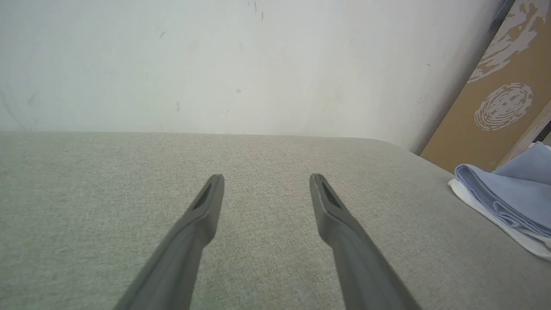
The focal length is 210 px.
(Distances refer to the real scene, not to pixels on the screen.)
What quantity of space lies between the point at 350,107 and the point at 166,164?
1.888ft

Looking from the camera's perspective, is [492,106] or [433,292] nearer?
[433,292]

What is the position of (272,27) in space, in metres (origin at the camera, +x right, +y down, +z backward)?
(-0.002, -0.249, -0.434)

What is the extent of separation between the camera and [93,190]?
178mm

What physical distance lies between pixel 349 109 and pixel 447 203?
418 millimetres

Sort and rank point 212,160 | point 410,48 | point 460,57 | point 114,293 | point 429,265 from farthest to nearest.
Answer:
point 460,57 > point 410,48 > point 212,160 > point 429,265 > point 114,293

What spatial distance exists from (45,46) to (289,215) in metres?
0.43

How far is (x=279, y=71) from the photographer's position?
49.2cm

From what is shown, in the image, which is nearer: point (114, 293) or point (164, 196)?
point (114, 293)

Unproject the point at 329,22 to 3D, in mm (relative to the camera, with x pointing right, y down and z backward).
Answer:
(127, -291, -482)

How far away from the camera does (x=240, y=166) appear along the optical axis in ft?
0.87

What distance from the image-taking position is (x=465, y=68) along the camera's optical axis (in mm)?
848

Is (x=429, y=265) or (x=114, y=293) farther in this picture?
(x=429, y=265)

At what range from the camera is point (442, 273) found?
0.18 metres

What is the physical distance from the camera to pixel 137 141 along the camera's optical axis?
273 millimetres

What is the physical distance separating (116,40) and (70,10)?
0.212ft

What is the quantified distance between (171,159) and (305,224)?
169 mm

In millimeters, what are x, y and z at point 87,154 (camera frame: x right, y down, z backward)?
(-202, 6, -224)

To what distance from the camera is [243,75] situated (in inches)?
18.15

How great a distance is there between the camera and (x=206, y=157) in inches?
10.56

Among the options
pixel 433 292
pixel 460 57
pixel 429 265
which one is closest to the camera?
pixel 433 292

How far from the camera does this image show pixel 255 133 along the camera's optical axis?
556mm

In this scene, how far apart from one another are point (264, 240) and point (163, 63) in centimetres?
36.7
